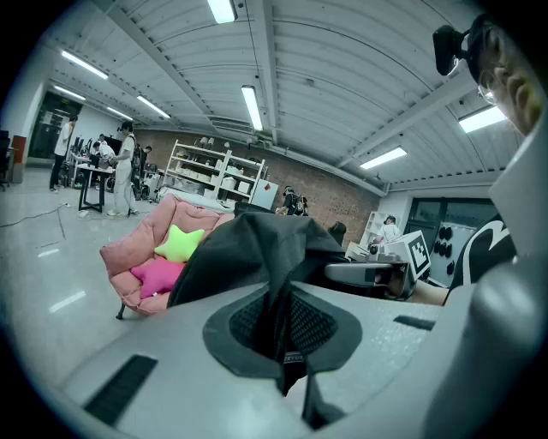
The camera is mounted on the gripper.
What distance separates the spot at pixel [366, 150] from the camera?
Roughly 7 ft.
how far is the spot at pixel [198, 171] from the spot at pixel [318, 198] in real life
I get 13 ft.
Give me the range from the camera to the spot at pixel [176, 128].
The spot at pixel [176, 128] sits about 12 ft away.
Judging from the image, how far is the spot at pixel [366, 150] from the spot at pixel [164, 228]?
About 11 ft, straight-line.
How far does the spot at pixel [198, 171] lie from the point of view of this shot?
The depth is 12 ft.
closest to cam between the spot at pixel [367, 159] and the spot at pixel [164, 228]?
The spot at pixel [164, 228], by the look of it.
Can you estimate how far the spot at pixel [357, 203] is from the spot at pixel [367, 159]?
It comes to 5 ft.
